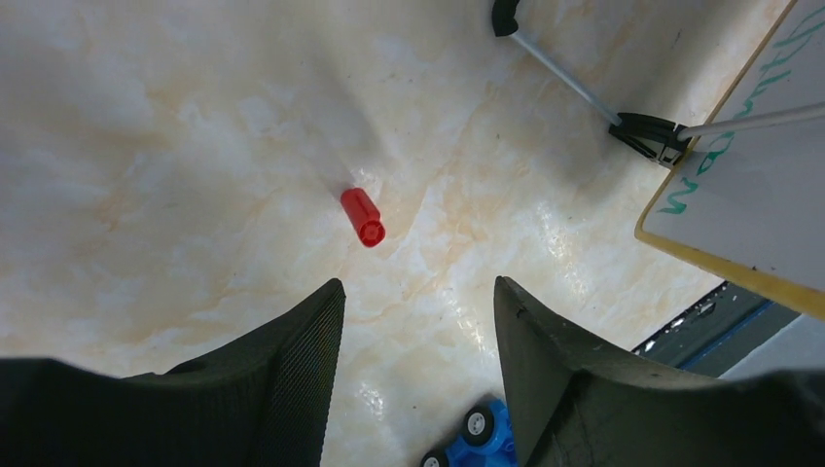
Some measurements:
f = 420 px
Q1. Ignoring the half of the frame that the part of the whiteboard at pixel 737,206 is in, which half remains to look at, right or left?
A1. Left

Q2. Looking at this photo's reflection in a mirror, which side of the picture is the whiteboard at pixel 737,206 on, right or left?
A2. Left

